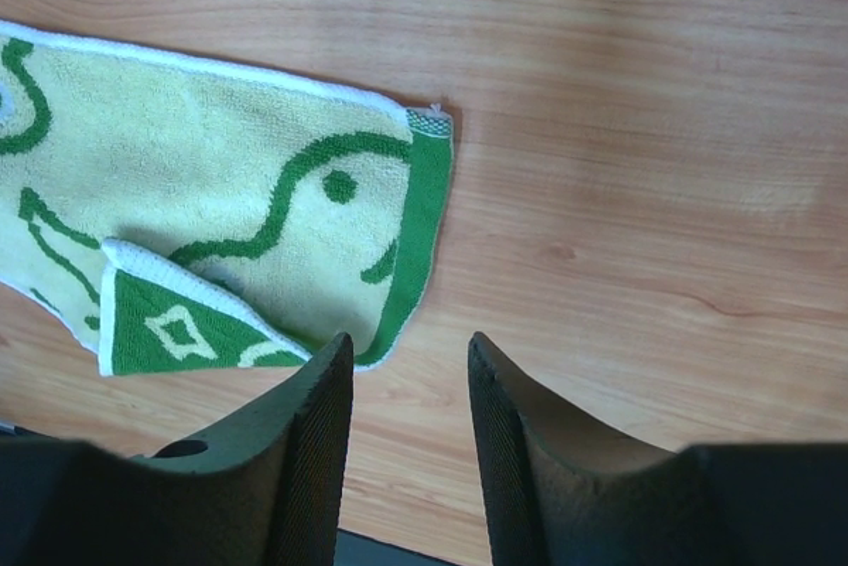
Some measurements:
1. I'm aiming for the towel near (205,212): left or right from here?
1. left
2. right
1
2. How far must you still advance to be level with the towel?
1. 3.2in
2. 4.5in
1
